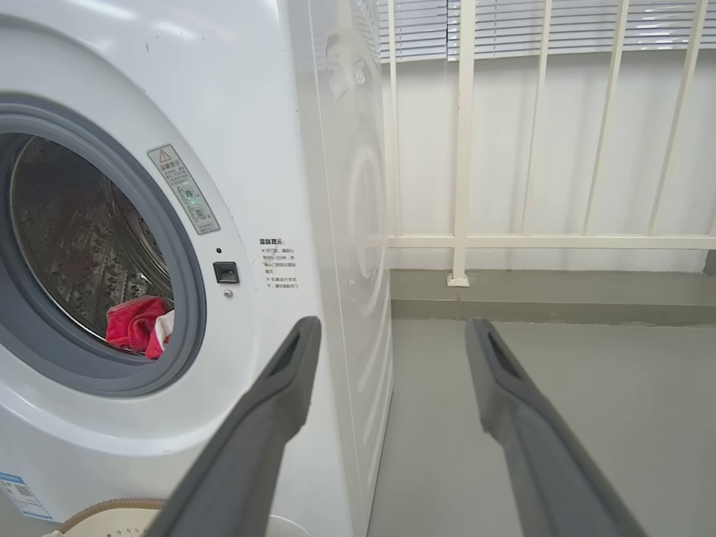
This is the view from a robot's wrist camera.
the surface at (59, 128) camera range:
347 mm
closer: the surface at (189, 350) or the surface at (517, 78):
The surface at (189, 350)
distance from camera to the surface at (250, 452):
66 mm
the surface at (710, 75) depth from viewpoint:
1018 mm
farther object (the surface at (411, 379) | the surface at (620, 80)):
The surface at (620, 80)
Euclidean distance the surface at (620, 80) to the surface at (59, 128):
1391 mm
